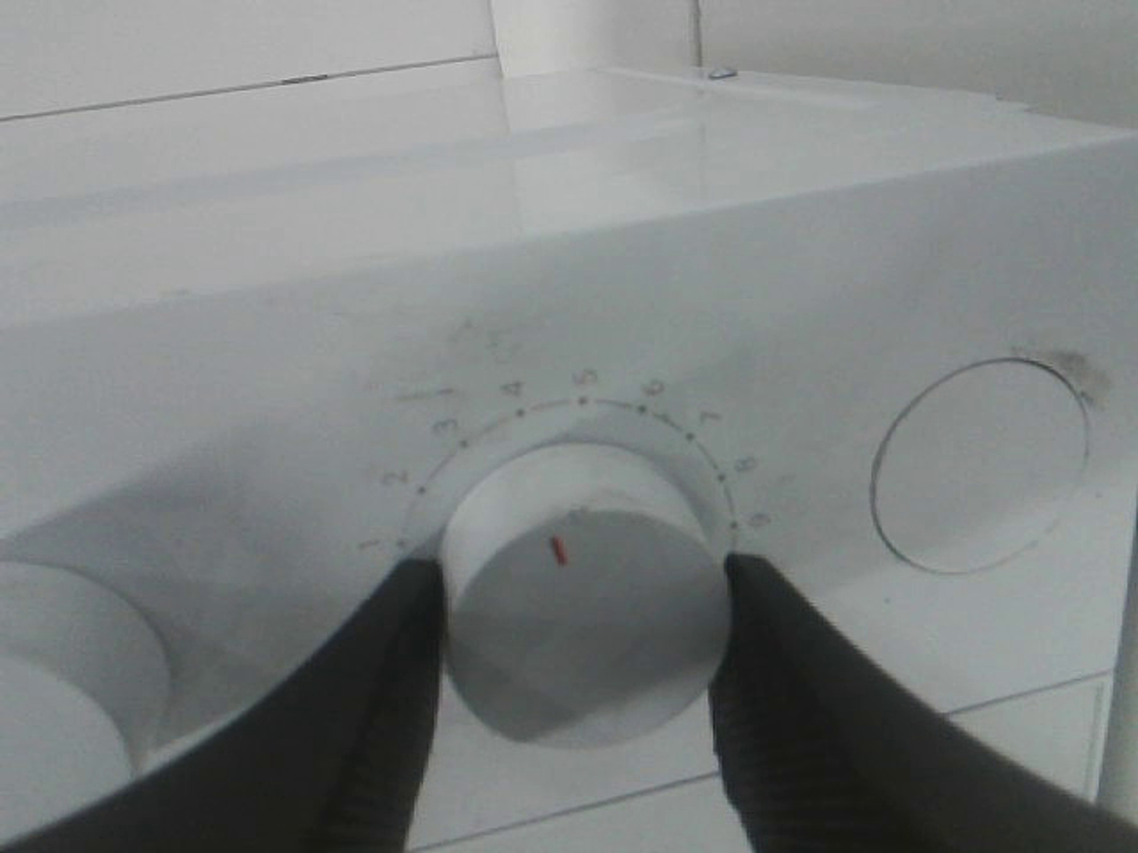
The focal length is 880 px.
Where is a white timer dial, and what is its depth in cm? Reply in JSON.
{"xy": [580, 596], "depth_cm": 10.6}
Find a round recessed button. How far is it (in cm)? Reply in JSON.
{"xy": [980, 466], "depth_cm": 13.3}
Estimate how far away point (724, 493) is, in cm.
12.6
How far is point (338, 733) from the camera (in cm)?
7.6
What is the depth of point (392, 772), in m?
0.10
